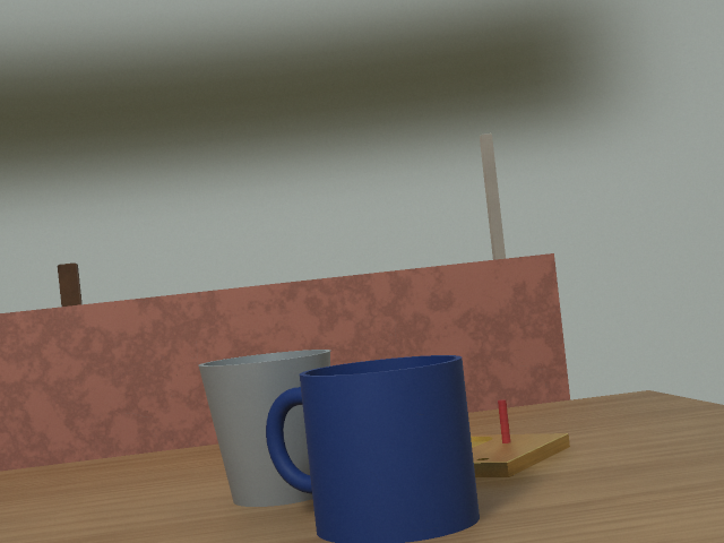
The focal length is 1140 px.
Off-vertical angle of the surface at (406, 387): 0°
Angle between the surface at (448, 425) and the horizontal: 90°
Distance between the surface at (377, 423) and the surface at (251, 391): 13.8 centimeters
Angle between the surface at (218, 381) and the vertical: 8°
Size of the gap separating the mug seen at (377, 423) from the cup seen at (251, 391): 3.2 centimeters
